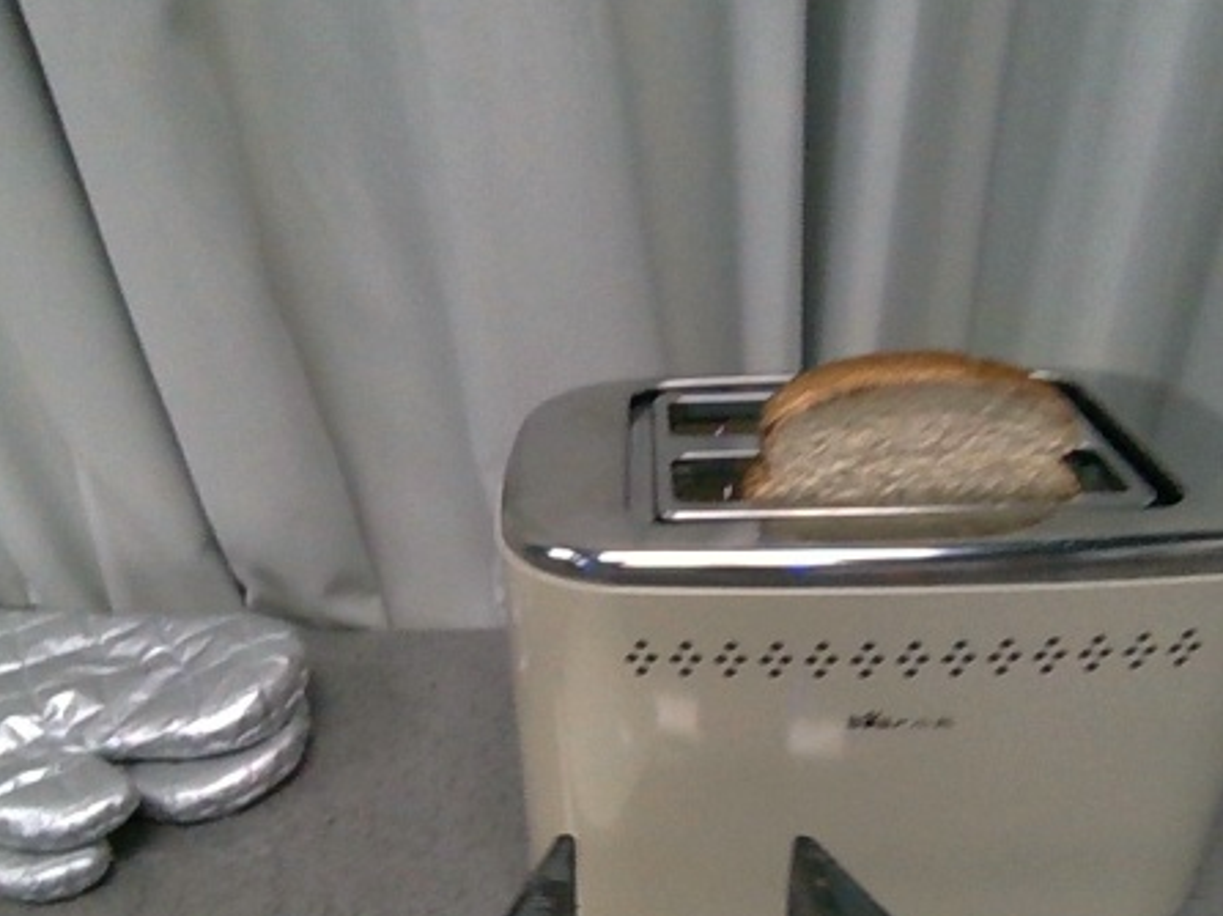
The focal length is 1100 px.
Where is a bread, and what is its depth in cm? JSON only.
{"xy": [925, 426], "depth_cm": 33.0}
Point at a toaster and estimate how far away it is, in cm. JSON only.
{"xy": [991, 700], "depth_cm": 33.0}
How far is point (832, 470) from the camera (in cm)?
33.2
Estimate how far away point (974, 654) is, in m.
0.32
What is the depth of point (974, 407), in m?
0.33
